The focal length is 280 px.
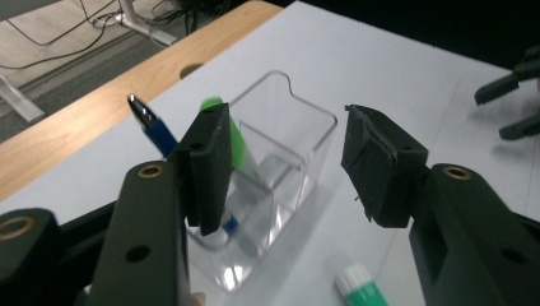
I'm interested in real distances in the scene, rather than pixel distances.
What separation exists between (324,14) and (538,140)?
35.3 centimetres

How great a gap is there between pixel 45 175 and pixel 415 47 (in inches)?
19.81

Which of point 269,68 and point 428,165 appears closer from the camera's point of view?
point 428,165

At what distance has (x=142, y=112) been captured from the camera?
127 millimetres

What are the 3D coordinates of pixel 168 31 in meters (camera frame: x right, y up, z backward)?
(-0.627, 0.755, -1.705)

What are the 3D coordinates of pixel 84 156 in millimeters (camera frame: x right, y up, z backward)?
(-187, -3, -276)

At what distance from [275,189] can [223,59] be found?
0.964 ft

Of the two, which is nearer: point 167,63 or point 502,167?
point 502,167

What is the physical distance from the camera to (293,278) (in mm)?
211

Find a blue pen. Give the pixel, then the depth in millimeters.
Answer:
(154,130), 128 millimeters

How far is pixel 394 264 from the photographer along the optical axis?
0.721 ft

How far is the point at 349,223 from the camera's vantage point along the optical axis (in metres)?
0.240

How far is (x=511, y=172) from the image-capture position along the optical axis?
28.0 cm

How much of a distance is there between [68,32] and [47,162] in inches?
71.50

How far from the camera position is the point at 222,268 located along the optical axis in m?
0.159

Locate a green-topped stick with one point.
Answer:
[237, 151]

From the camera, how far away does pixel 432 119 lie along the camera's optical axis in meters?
0.325

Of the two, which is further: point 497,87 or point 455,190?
point 497,87

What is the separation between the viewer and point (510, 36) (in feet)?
2.268
